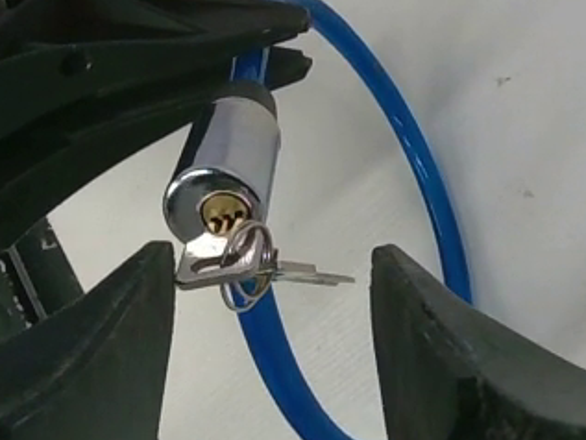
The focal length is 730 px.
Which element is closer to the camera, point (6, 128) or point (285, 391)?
point (6, 128)

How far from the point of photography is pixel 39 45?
201 millimetres

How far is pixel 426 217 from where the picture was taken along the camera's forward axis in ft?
1.22

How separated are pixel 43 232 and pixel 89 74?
309 mm

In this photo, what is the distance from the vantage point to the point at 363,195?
1.273ft

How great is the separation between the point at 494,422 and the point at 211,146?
0.12 m

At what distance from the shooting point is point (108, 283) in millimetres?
118

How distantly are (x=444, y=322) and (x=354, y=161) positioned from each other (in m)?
0.30

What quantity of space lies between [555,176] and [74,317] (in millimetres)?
296

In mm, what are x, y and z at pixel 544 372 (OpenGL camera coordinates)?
(28, -17, -83)

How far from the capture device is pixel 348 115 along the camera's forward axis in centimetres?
40.1

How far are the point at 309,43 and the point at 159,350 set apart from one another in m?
0.32

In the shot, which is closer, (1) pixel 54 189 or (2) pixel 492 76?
(1) pixel 54 189

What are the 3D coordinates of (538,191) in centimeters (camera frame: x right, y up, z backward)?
(11.9, 1.4, -35.2)

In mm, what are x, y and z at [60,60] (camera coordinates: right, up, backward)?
(-65, 45, -199)

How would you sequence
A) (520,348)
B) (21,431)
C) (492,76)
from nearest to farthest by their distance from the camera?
(21,431) < (520,348) < (492,76)

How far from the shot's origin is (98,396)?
8.8 centimetres

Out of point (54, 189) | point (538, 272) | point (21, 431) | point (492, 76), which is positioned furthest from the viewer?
point (492, 76)

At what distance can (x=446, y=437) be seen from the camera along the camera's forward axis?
86 millimetres

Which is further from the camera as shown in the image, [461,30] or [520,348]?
[461,30]

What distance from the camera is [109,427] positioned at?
0.09m

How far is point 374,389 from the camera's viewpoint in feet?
1.20

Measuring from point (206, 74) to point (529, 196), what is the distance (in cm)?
18.9
